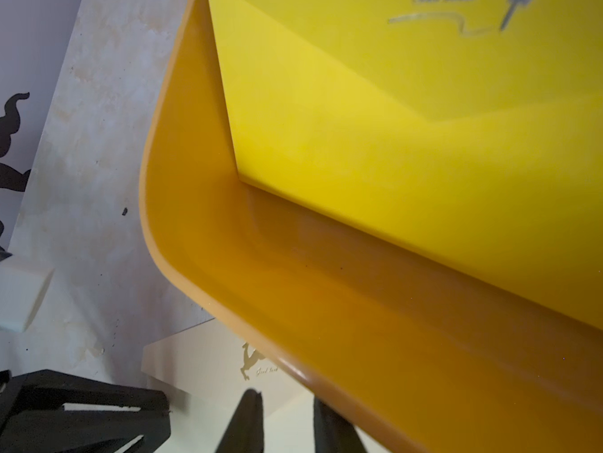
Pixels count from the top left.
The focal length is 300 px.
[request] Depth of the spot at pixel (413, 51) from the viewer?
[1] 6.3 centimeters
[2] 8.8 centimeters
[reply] [2] 8.8 centimeters
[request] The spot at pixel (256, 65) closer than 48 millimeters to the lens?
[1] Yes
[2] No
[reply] [2] No
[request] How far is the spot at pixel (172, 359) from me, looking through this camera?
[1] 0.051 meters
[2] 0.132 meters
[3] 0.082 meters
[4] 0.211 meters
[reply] [4] 0.211 meters
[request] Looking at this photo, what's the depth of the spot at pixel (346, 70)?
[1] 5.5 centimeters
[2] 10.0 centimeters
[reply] [2] 10.0 centimeters
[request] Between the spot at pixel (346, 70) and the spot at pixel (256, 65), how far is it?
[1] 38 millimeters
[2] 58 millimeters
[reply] [1] 38 millimeters
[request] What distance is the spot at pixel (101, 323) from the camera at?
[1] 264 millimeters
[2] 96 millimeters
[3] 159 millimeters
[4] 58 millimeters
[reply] [1] 264 millimeters
